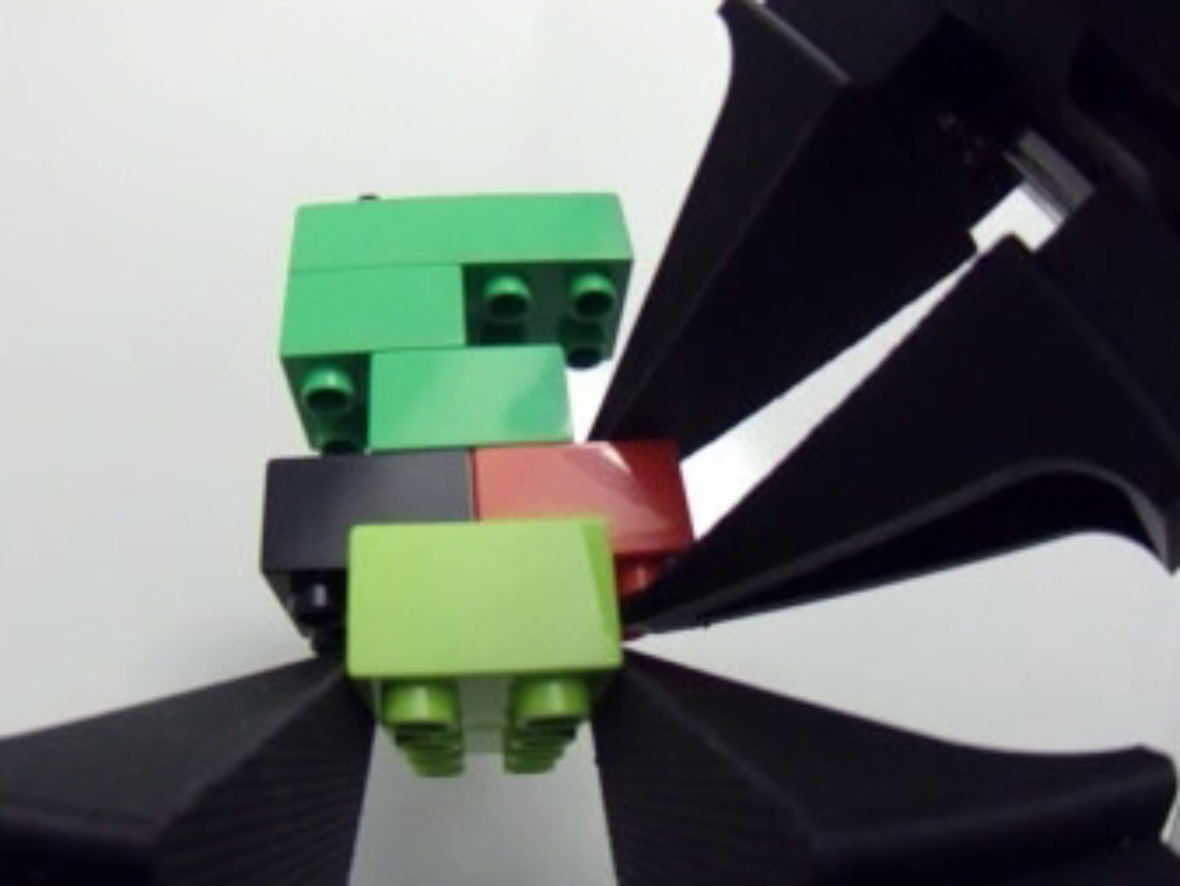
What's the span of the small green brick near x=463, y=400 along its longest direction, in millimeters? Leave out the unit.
31
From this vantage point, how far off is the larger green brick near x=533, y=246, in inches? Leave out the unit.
5.5
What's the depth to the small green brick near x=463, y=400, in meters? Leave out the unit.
0.124
